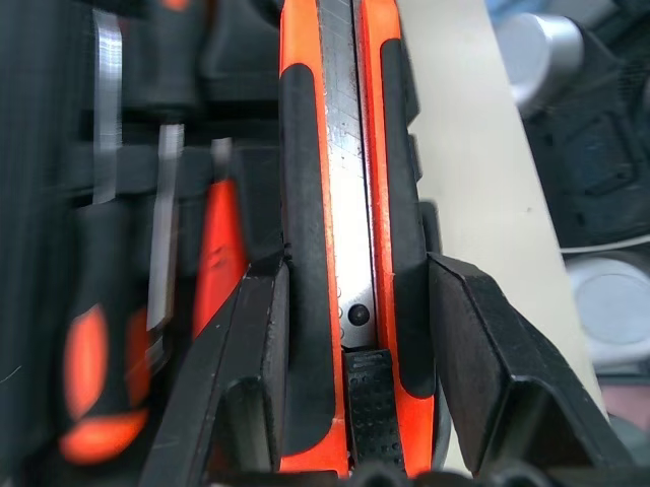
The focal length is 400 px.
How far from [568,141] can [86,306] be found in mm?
401

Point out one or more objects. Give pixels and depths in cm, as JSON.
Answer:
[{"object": "ribbed black slider", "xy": [370, 405], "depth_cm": 9.4}, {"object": "black-and-orange utility knife", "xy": [351, 203], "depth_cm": 11.0}, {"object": "pale tabletop", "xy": [477, 171], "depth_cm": 18.9}, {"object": "bare metal blade channel", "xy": [341, 151], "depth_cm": 11.4}, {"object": "black moulded tool case", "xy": [238, 61], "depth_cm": 16.4}]

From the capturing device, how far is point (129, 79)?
0.159 meters

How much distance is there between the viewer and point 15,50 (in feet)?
0.491

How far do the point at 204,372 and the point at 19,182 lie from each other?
0.396 ft

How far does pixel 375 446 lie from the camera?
92mm

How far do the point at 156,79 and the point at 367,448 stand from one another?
5.89 inches

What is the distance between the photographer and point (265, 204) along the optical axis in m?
0.147

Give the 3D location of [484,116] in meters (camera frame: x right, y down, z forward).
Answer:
(0.079, -0.063, 0.198)

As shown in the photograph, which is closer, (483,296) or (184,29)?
(483,296)

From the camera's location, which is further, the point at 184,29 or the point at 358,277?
the point at 184,29

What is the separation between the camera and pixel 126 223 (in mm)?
143

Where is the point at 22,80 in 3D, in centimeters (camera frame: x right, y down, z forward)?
(-11.0, -6.0, 14.6)

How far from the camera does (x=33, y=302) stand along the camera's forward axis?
128mm

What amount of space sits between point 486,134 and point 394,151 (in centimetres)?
11.0

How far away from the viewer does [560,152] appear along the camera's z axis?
0.374 m

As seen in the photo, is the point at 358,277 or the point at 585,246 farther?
the point at 585,246

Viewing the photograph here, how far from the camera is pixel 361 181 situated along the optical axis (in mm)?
112
